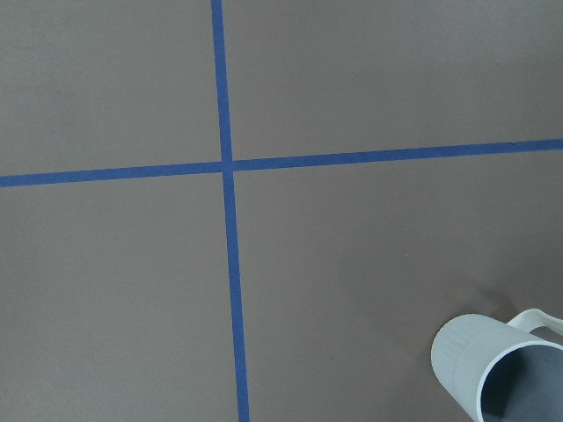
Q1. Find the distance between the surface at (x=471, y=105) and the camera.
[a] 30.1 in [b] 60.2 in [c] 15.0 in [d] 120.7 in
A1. c

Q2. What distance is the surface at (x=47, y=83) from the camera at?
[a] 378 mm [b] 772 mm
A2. a

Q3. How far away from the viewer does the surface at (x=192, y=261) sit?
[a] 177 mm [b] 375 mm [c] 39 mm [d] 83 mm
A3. b

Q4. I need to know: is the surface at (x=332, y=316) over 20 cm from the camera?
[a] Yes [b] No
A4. a

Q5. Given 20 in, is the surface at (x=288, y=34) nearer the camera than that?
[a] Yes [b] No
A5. a

